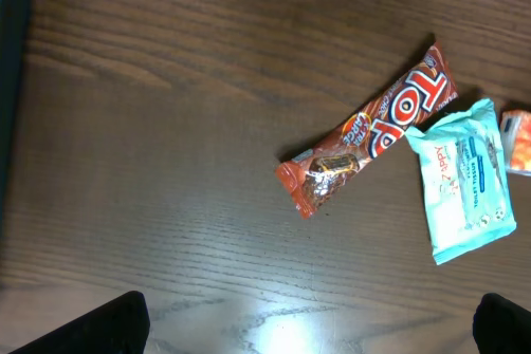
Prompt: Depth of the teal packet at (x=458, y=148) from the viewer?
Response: 27.9 cm

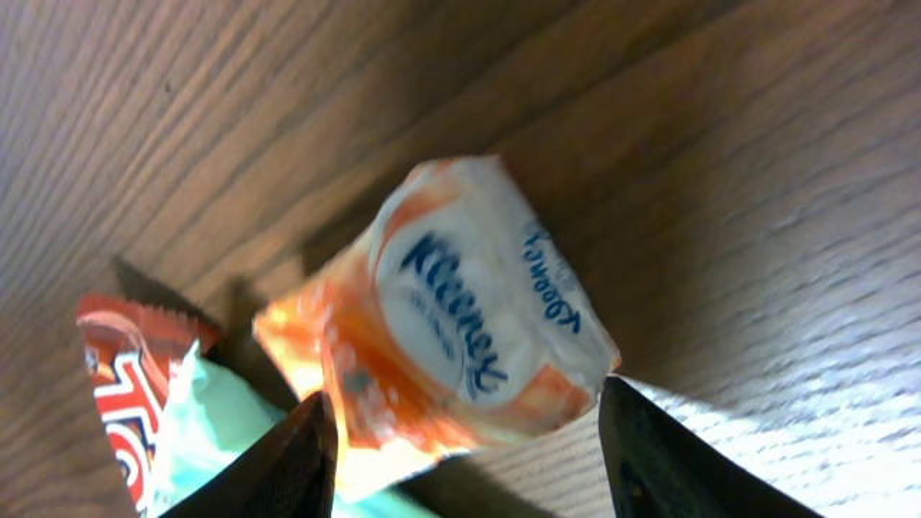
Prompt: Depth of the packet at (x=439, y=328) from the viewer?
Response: 8.1 cm

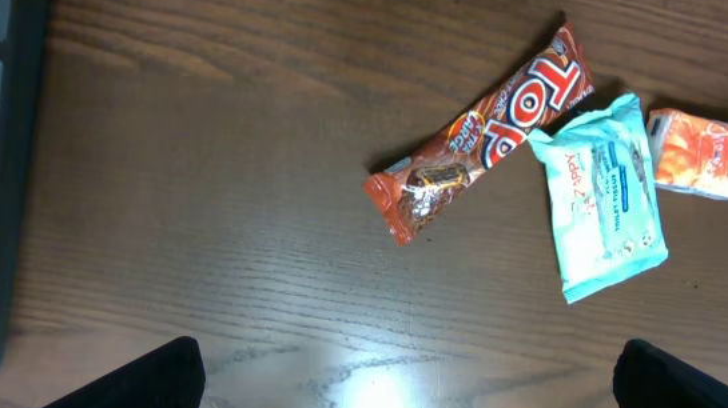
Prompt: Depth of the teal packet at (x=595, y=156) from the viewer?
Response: 27.9 cm

